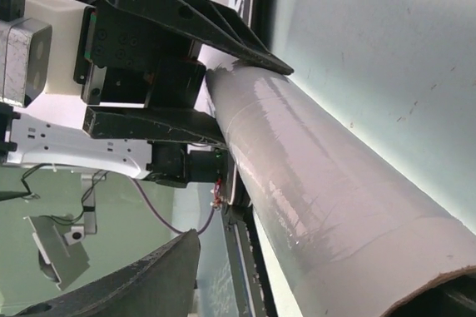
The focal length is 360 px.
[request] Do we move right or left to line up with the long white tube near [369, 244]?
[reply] Right
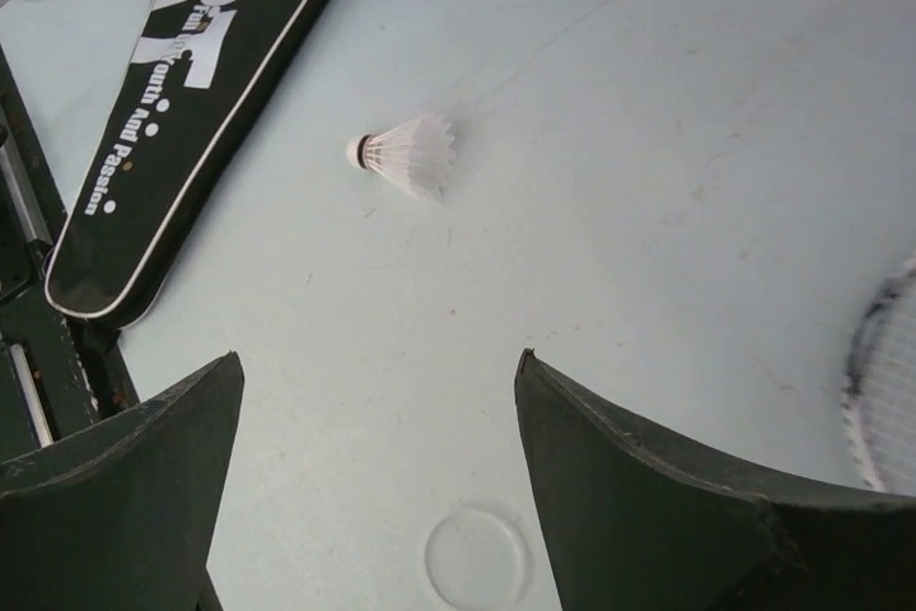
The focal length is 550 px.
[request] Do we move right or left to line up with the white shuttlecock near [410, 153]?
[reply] Right
